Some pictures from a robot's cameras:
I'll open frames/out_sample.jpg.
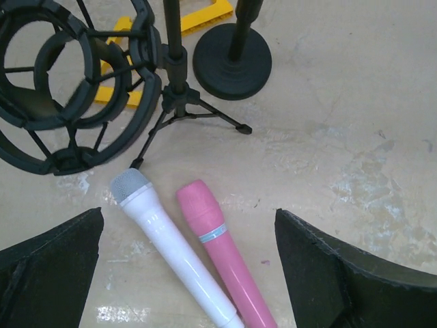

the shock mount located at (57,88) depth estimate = 0.387m
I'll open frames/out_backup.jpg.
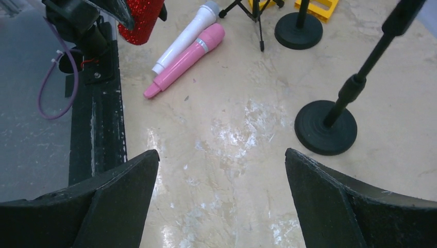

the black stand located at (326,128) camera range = 0.404m
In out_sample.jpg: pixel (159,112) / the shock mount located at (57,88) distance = 0.141m
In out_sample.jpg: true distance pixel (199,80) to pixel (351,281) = 0.360m
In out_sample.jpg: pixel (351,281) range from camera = 0.075m
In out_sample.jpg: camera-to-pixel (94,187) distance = 0.372m
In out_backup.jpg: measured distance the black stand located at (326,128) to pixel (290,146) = 0.070m
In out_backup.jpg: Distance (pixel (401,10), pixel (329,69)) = 0.294m
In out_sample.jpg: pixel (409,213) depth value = 0.407m
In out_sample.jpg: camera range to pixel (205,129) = 0.398m
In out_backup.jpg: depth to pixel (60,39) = 0.506m
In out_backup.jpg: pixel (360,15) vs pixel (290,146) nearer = Pixel (290,146)
